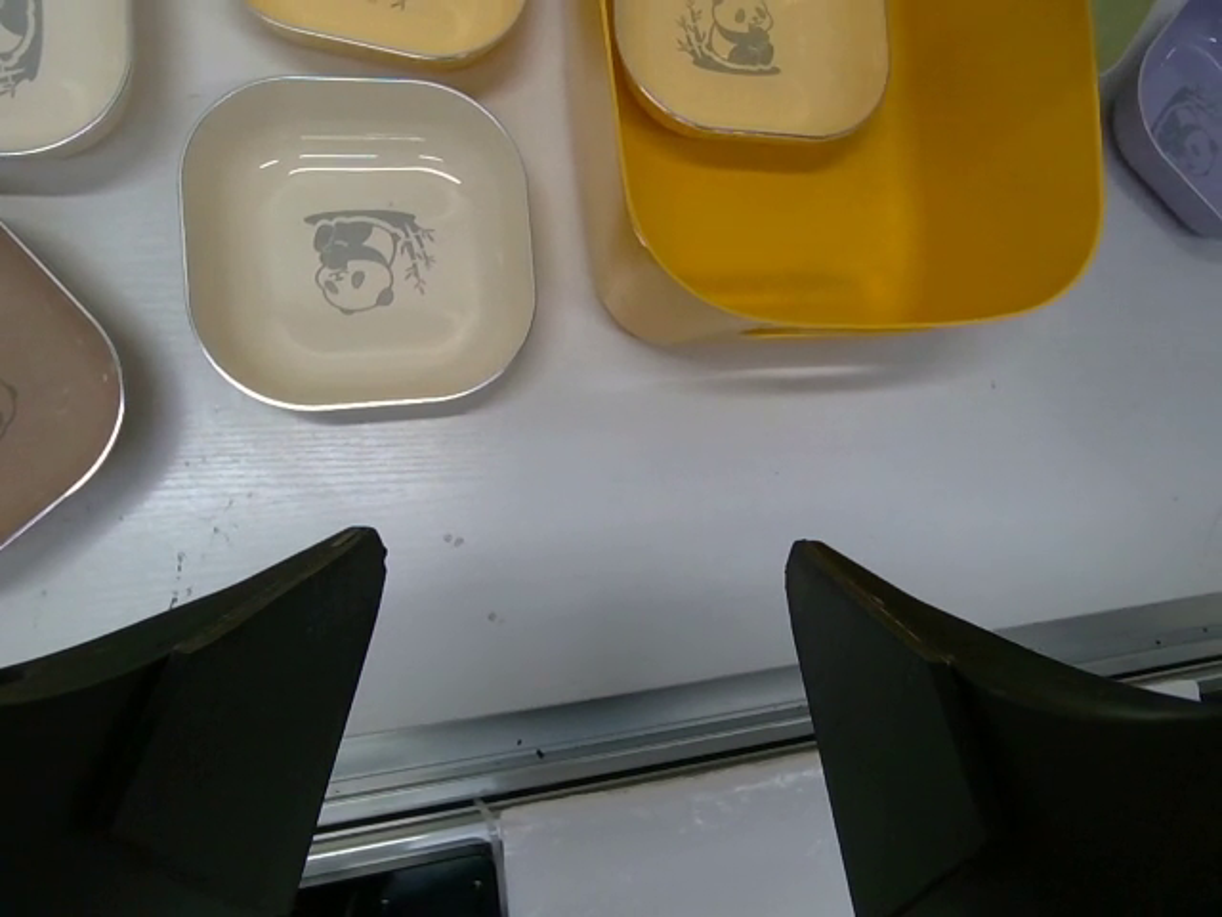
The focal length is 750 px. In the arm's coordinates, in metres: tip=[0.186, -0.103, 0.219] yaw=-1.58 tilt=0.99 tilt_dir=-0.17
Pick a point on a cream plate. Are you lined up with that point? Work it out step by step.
Cream plate: pixel (358, 243)
Where the gripper would land, going straight down: (491, 539)
Offset right in the image ≈ -0.065 m
Offset up in the image ≈ 0.137 m
Image right, in the arm's axes = (cos(yaw), sin(yaw)) = (cos(-1.58), sin(-1.58)) = (-0.009, -1.000)
Image up, in the arm's axes = (-sin(yaw), cos(yaw)) = (1.000, -0.009)
Move = offset right * image right + offset up * image up = -0.065 * (-0.009, -1.000) + 0.137 * (1.000, -0.009) = (0.138, 0.064) m
New position = tip + move = (0.186, -0.103) + (0.138, 0.064) = (0.324, -0.039) m
Length of the move = sqrt(0.138^2 + 0.064^2) = 0.152 m
Lined up (within 0.02 m)? 0.152 >= 0.02, so no
